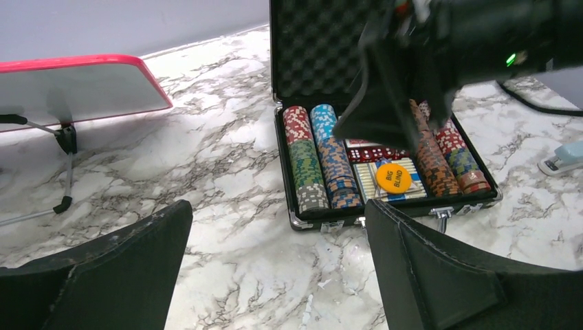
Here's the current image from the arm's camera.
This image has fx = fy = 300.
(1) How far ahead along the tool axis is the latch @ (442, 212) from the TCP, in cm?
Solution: 12.4 centimeters ahead.
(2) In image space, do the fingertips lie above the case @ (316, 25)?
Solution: No.
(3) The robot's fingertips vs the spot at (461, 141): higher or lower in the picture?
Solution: In the picture, the robot's fingertips appear lower than the spot at (461, 141).
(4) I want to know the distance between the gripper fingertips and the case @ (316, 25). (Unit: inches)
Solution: Close to 13.7 inches.
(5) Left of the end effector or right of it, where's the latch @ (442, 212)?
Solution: Right, judging by the image.
